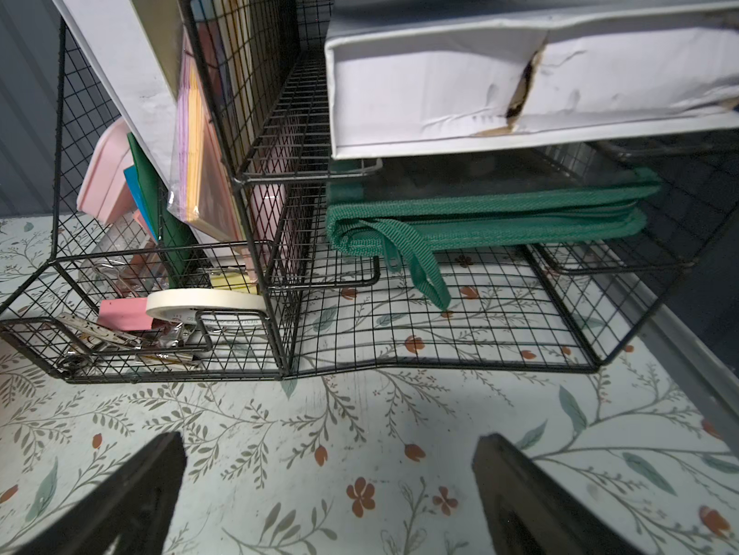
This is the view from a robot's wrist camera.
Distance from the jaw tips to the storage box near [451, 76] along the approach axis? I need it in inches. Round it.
Approximately 3in.
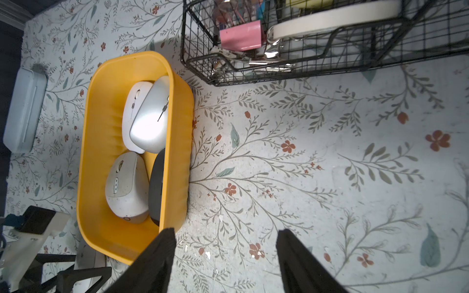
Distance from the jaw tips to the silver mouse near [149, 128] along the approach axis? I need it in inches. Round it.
Approximately 6in.
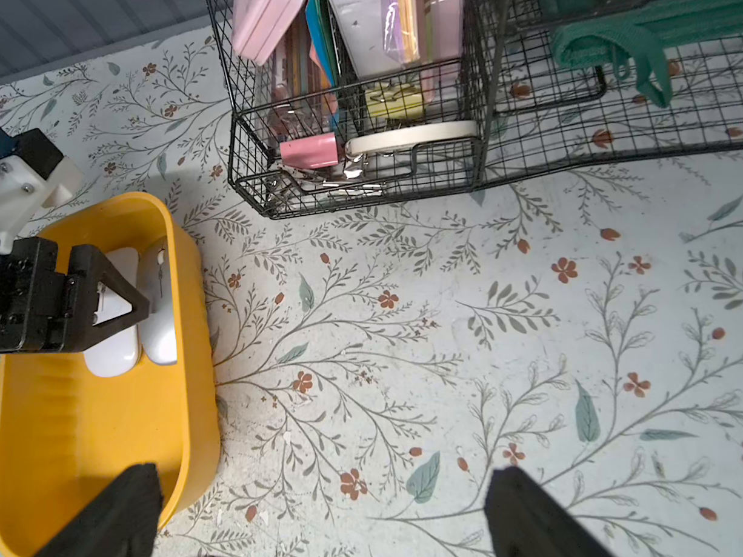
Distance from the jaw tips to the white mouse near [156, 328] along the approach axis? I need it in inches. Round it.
Approximately 9in.
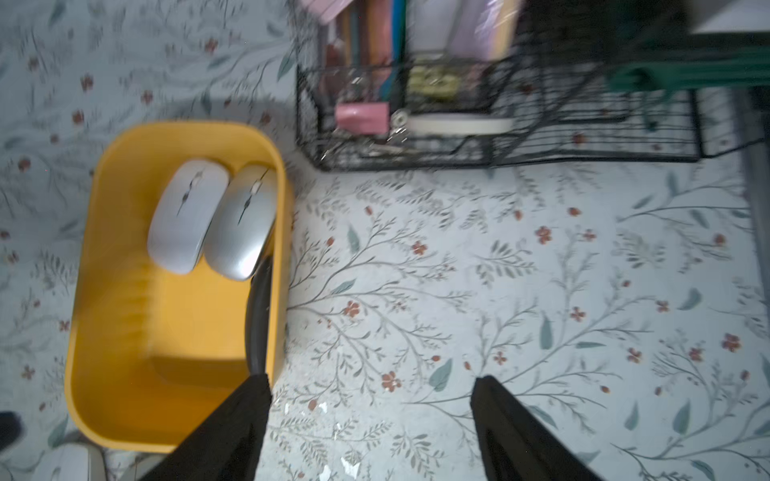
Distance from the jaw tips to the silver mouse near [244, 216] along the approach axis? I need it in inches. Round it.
Approximately 7in.
